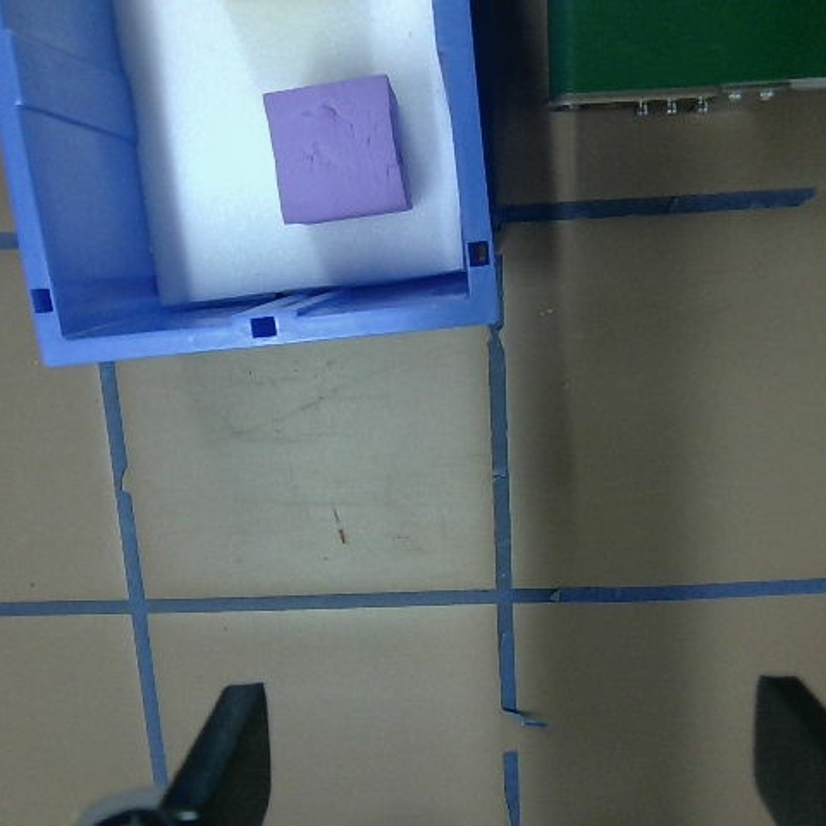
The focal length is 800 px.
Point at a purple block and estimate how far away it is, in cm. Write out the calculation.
Pixel: (336, 148)
Edge pixels: (326, 84), (348, 220)
Apparent size = √((348 - 326)² + (220 - 84)²) = 138 px
True size ≈ 6.1 cm
Depth = focal length × true size / apparent size = 800 × 6.1 / 138 = 35.4 cm
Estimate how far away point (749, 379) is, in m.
0.47
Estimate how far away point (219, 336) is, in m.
0.34
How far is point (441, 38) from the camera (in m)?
0.32
